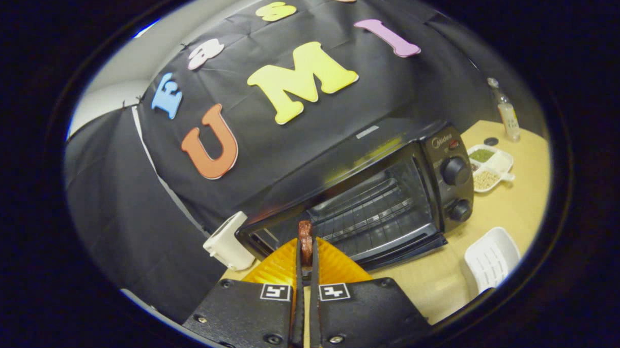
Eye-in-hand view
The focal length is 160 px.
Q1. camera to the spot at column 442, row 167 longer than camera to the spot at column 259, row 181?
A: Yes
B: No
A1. B

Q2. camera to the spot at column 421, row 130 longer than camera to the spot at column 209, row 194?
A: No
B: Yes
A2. A

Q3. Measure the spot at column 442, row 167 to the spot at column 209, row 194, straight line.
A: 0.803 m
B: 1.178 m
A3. A

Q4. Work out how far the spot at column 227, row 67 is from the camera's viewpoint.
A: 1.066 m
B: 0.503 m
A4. B

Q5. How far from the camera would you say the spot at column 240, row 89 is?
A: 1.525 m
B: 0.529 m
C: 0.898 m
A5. B

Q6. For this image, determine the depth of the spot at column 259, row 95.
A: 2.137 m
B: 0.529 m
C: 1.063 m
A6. B

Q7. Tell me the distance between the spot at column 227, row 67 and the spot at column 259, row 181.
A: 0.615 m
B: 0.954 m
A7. A

